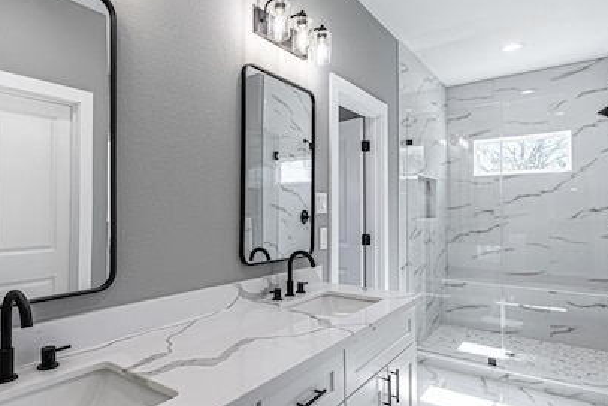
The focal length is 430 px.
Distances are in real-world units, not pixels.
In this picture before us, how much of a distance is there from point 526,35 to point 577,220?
5.71 feet

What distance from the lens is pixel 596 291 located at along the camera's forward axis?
407 cm

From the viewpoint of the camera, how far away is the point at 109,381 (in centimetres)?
99

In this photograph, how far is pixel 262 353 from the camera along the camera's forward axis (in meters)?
1.15

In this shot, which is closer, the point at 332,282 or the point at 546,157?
the point at 332,282

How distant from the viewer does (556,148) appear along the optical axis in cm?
422

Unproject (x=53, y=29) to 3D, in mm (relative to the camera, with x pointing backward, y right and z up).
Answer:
(-1043, -652, 451)

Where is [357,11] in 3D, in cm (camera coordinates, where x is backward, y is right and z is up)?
(-277, 33, 123)

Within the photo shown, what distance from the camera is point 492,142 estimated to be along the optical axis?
14.3 ft

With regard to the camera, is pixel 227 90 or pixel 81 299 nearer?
pixel 81 299

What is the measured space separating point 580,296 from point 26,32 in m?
4.58

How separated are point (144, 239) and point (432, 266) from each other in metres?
3.41

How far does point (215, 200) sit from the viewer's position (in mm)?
1599

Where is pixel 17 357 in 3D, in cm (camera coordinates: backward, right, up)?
(-95, -67, -36)

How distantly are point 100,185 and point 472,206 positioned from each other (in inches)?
156

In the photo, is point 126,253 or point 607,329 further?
point 607,329

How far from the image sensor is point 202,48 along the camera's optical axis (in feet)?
5.01

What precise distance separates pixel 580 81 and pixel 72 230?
4536 mm

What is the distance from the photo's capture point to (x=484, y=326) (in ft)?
14.0

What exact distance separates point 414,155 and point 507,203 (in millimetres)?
1284

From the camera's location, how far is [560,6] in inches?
117

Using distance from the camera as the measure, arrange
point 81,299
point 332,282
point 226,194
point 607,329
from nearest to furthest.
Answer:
point 81,299
point 226,194
point 332,282
point 607,329

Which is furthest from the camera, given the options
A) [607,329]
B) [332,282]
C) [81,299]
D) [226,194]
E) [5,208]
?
[607,329]
